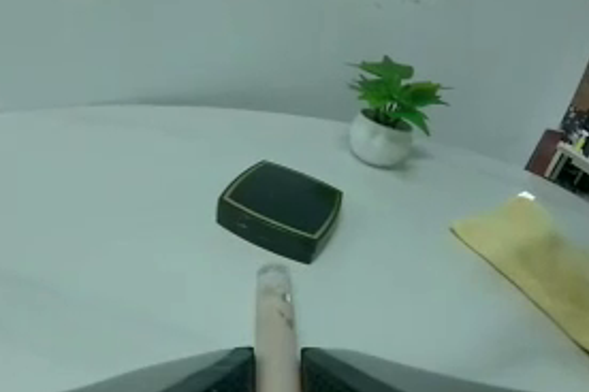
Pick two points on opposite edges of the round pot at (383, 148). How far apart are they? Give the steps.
Actual span ≈ 5.9 cm
Edges: (350, 133), (409, 152)
Span in pixels = √((409 − 350)² + (152 − 133)²) = 62 px
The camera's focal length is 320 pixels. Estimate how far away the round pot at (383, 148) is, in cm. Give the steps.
Distance = focal length × actual span ÷ span in pixels = 320 × 5.9 ÷ 62 = 30.5 cm
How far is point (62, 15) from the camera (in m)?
0.235
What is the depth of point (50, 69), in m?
0.255
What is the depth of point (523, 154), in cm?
118.0
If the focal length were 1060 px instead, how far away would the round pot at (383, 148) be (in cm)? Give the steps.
Distance = focal length × actual span ÷ span in pixels = 1060 × 5.9 ÷ 62 = 100.9 cm
